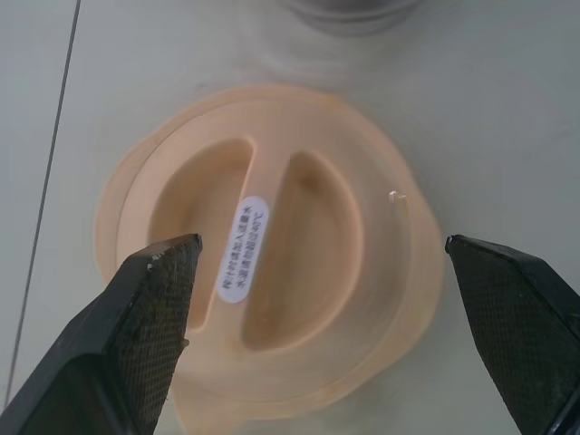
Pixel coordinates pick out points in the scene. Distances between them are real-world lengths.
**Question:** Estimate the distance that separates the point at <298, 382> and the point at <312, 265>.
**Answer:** 4.1 cm

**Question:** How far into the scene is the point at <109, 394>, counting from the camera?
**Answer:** 5.7 cm

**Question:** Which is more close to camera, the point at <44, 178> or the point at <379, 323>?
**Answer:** the point at <379, 323>

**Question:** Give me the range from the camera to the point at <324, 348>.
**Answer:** 11.9 cm

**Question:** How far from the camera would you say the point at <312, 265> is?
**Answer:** 13.4 cm

